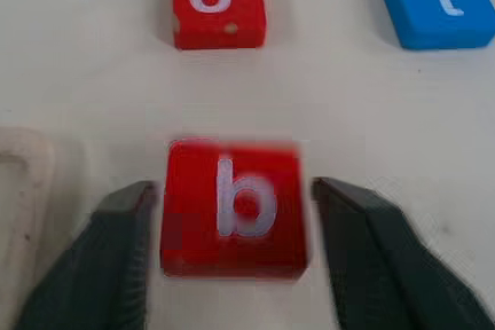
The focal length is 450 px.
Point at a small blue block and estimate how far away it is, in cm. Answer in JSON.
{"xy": [441, 9], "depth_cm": 15.5}
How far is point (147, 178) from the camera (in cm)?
13.3
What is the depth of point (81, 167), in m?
0.13
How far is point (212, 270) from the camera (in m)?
0.10
